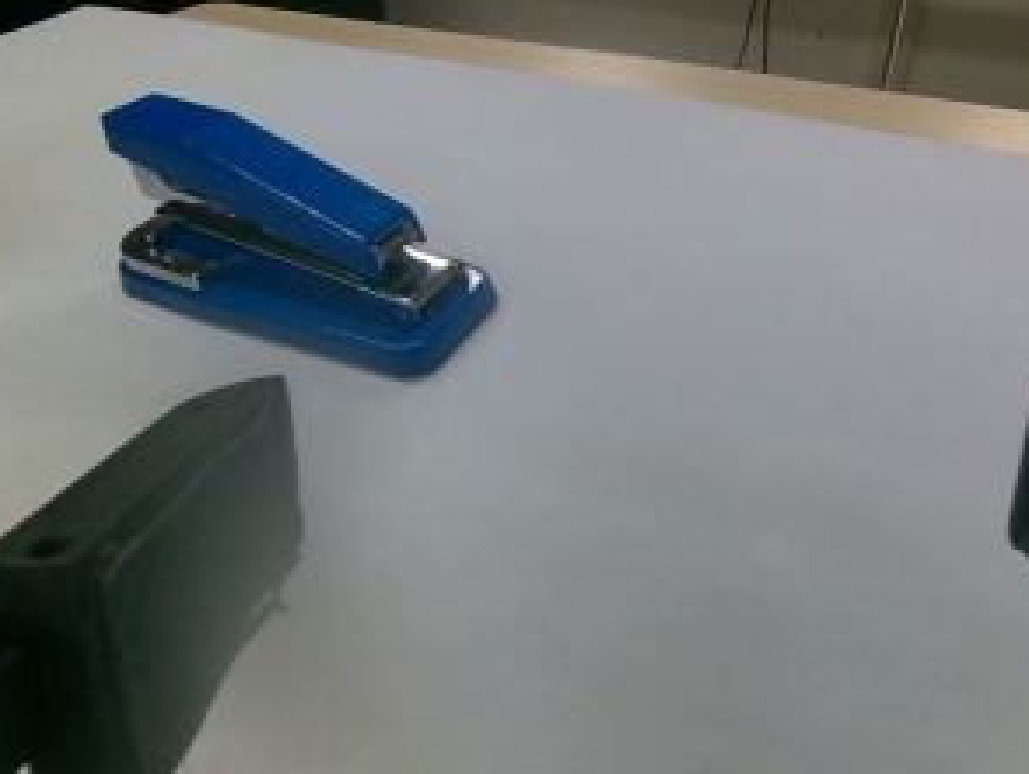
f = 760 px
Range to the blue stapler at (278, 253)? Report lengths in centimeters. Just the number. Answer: 24.0
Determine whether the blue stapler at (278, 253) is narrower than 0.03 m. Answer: nope
